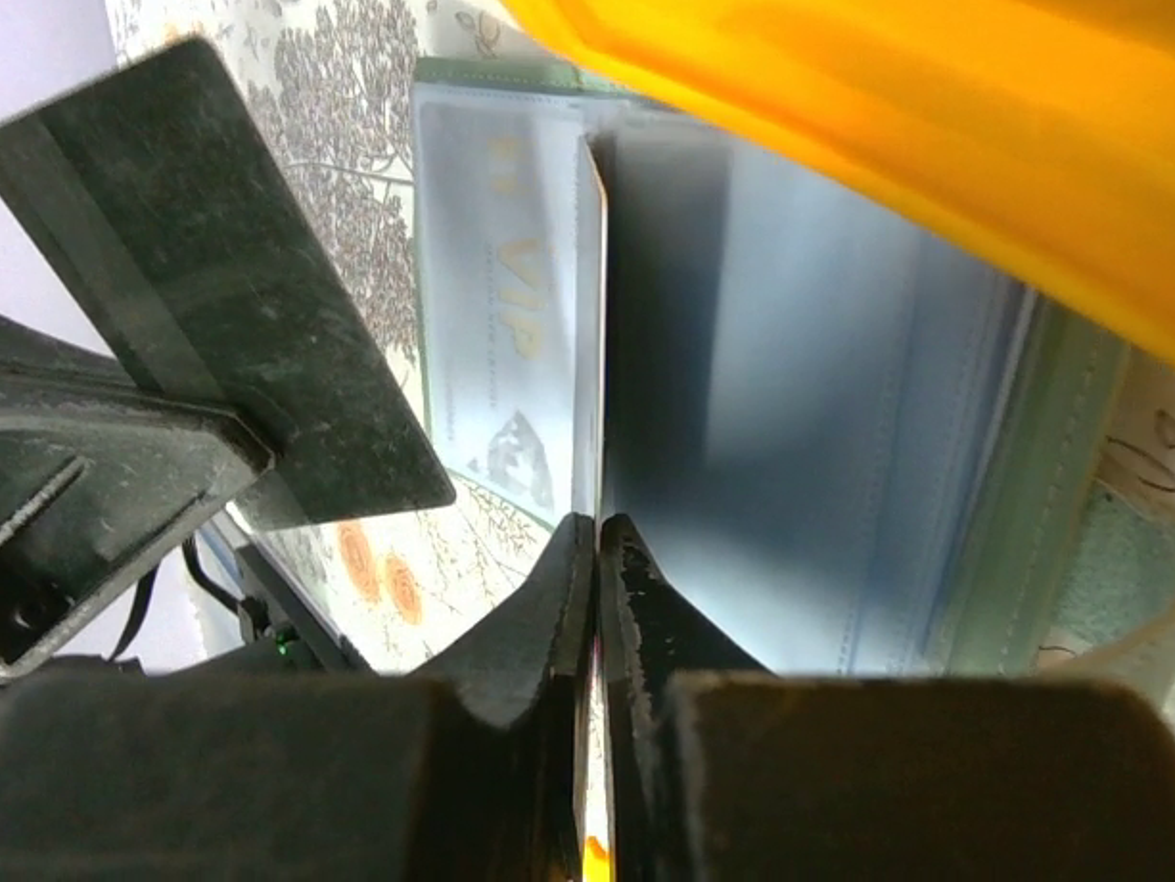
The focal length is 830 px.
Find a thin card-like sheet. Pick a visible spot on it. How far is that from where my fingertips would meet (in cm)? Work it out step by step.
Where the fingertips would meet: at (597, 533), depth ≈ 14.9 cm
Thin card-like sheet: at (135, 171), depth ≈ 12.7 cm
Forward = object depth - fingertip depth = 12.7 - 14.9 = -2.2 cm
Right of the fingertips ≈ -7.1 cm
Down from the fingertips ≈ -5.8 cm
Straight-line distance = √(forward² + right² + down²) = √((-2.2)² + (-7.1)² + (-5.8)²) = 9.4 cm
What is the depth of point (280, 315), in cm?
13.8
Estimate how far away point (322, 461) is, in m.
0.16
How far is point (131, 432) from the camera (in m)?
0.15
